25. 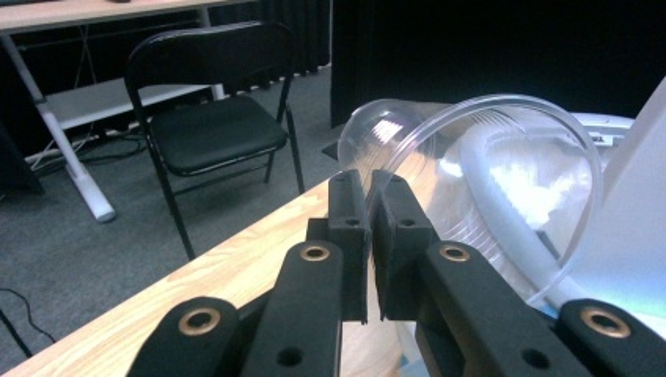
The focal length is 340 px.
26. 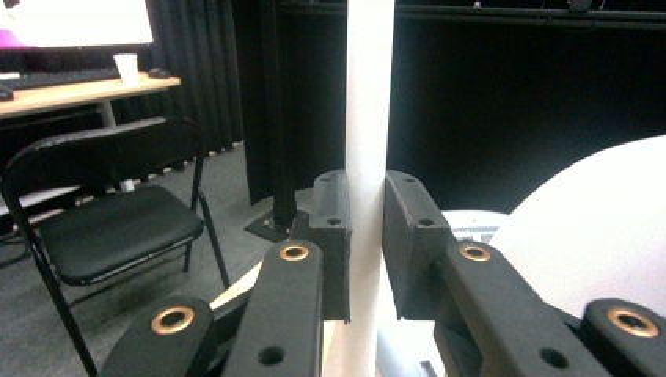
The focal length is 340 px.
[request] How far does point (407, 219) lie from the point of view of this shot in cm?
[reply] It's roughly 8 centimeters from the lens.
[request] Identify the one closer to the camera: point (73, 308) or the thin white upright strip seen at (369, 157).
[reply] Closer: the thin white upright strip seen at (369, 157)
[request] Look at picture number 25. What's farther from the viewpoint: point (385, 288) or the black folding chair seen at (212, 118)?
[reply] The farther one is the black folding chair seen at (212, 118).
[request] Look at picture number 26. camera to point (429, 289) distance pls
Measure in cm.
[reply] 8 centimeters, roughly.
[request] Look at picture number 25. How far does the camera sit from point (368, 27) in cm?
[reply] Its depth is about 134 centimeters.
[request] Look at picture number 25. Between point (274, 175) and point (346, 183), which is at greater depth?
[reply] That would be point (274, 175).
